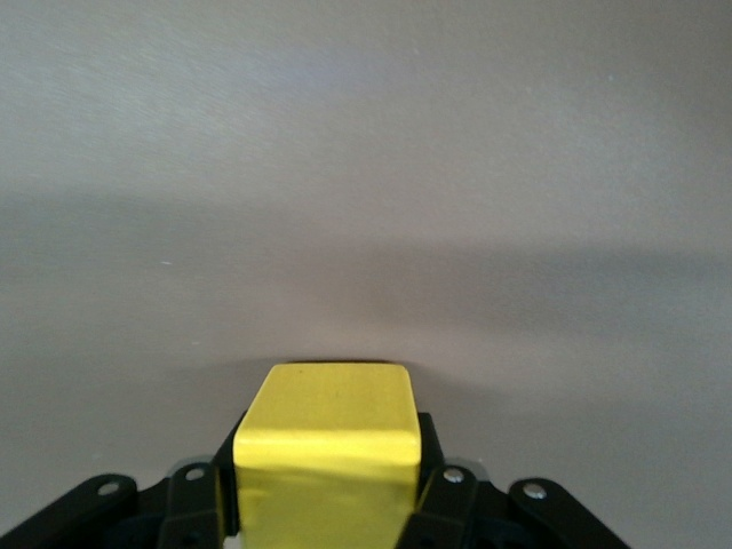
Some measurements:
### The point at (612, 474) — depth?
Approx. 17.6 cm

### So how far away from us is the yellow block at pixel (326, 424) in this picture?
Approx. 12.1 cm

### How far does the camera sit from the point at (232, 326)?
Approx. 16.6 cm

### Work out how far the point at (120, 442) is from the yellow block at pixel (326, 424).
Approx. 10.8 cm

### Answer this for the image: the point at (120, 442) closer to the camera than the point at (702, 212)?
Nope

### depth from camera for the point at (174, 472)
Approx. 11.7 cm

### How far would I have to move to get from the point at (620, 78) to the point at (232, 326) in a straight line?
Approx. 16.0 cm

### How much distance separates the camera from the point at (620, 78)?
Approx. 14.5 cm

